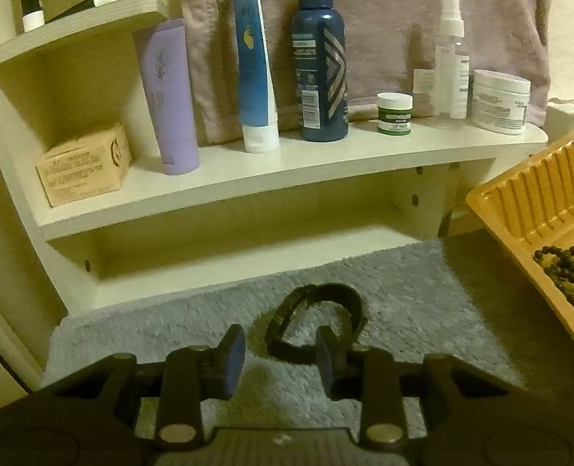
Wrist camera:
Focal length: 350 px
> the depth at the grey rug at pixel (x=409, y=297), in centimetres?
25.4 cm.
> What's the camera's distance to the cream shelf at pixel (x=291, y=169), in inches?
9.4 in.
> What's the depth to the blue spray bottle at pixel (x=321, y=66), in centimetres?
24.3 cm.
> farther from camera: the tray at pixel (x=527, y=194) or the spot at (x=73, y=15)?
The tray at pixel (x=527, y=194).
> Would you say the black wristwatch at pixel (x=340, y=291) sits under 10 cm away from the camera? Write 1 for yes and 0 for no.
0
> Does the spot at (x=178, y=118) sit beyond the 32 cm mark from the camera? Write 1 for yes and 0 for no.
0
